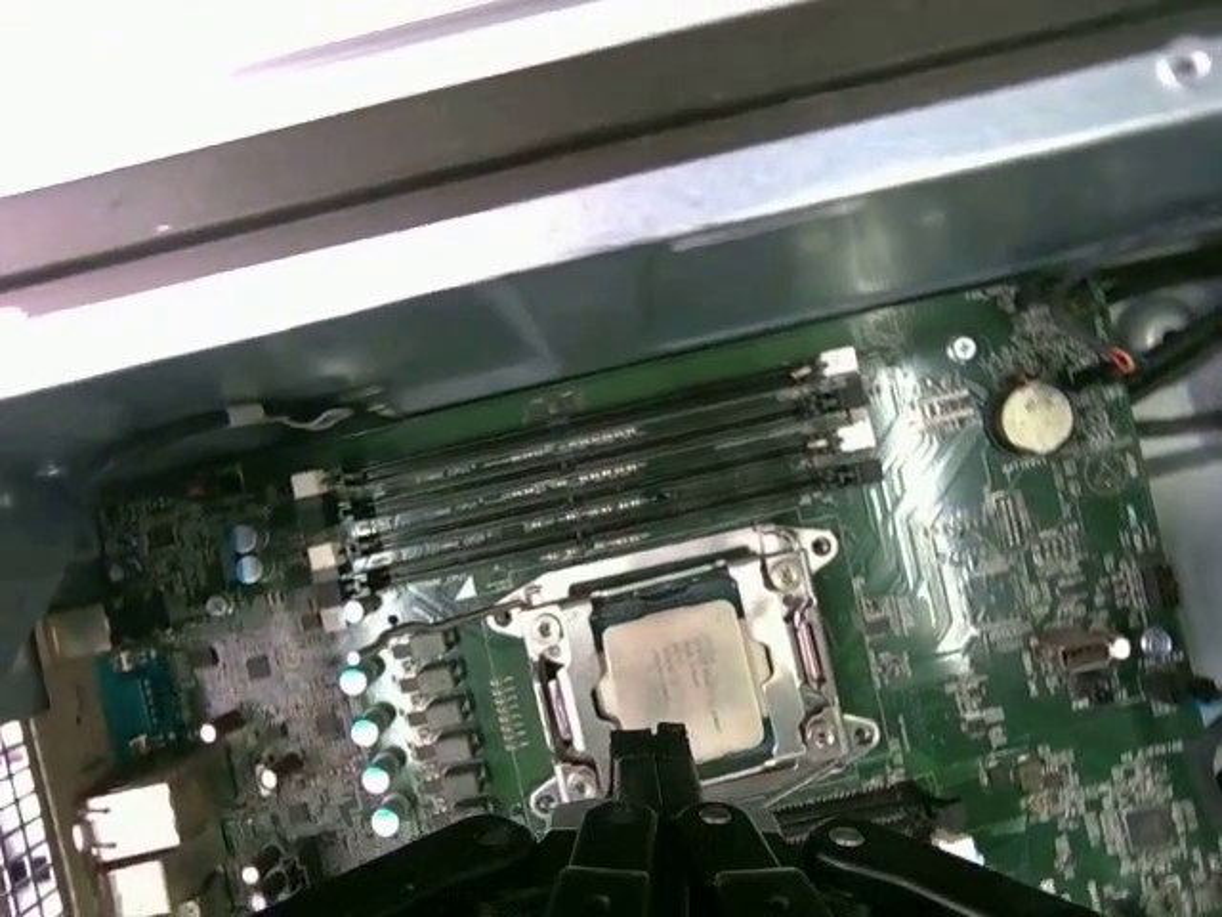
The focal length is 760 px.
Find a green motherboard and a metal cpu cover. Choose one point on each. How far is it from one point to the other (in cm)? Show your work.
Green motherboard: pixel (986, 554), depth ≈ 21.7 cm
Metal cpu cover: pixel (697, 631), depth ≈ 21.1 cm
Difference in the image plane ≈ 8.6 cm
Depth difference = 21.7 − 21.1 = 0.6 cm
Distance = √(difference in the image plane² + depth difference²) = √(8.6² + 0.6²) = 8.6 cm
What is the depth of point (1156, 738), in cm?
21.6
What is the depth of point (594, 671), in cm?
21.1
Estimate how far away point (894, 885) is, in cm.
9.8
